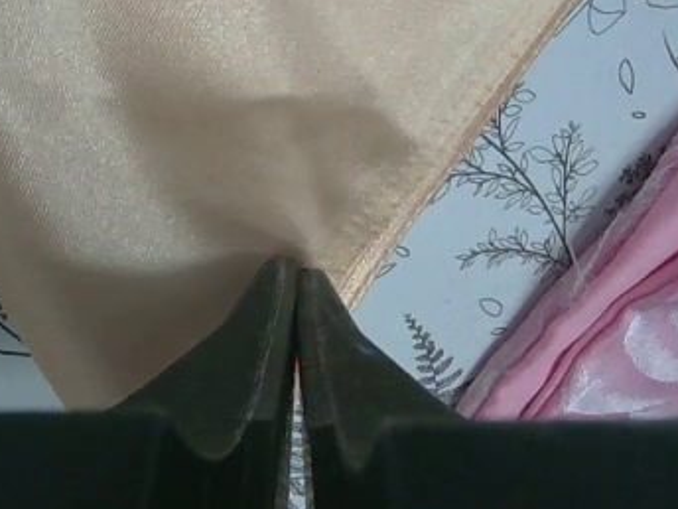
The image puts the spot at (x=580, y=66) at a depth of 0.151 metres.
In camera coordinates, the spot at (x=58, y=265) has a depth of 0.126 metres.
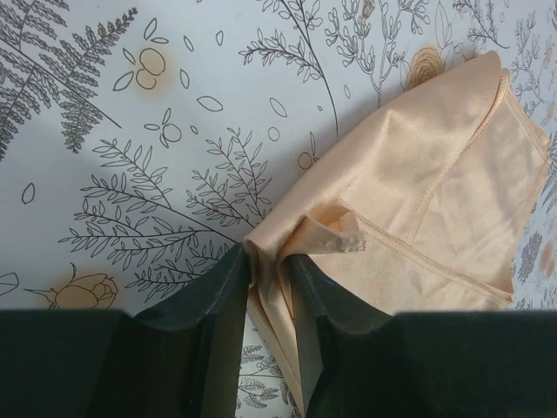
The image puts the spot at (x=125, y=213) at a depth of 0.120 metres.
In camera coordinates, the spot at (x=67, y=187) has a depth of 0.108 metres.
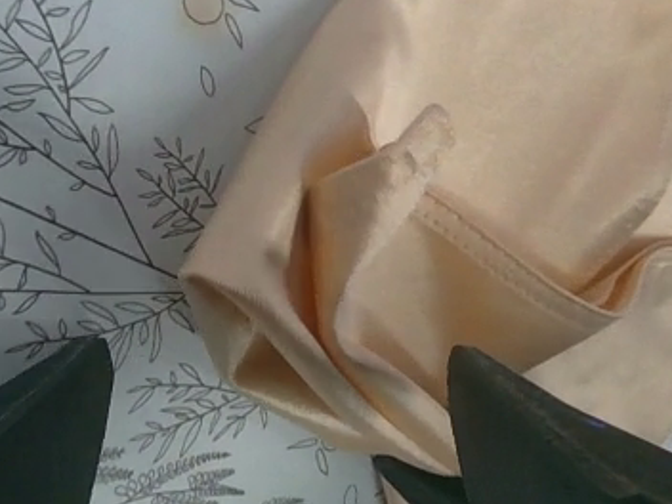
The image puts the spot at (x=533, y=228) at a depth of 0.195 metres.
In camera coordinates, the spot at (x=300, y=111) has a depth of 0.143 metres.
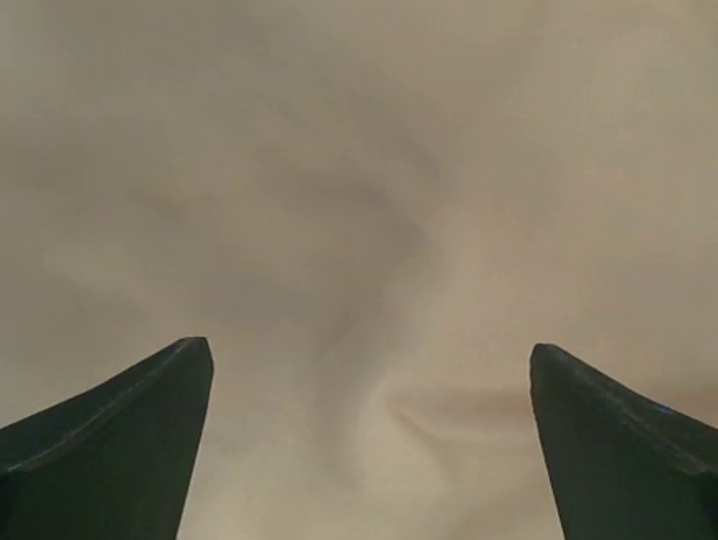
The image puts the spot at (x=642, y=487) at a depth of 0.087 metres.
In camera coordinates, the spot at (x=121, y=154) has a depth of 0.178 metres.
